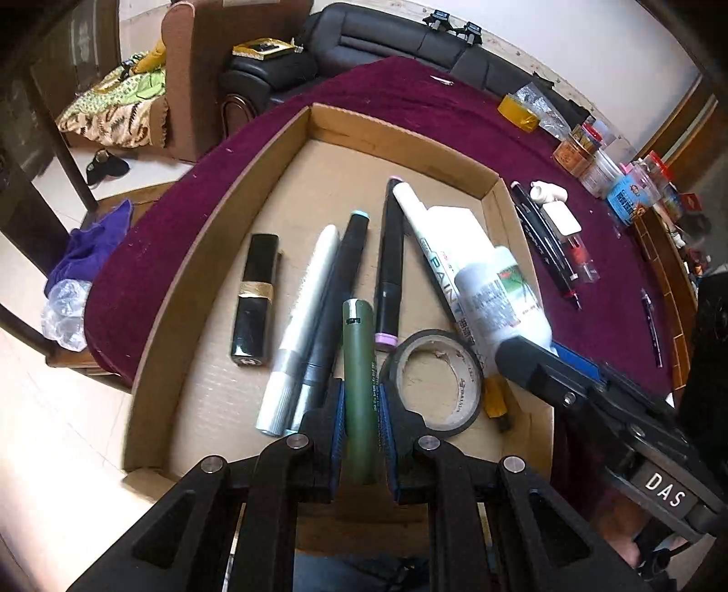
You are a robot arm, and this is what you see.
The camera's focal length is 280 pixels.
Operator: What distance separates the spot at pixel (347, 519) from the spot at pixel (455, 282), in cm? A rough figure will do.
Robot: 13 cm
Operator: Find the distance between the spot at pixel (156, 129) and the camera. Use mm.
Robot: 861 mm
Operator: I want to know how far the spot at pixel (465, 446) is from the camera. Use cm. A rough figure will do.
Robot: 14 cm
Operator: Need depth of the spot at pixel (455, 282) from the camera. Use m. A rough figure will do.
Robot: 0.13 m
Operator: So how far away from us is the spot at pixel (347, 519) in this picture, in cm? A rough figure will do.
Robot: 11 cm
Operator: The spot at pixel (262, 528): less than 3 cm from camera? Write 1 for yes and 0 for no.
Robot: 0
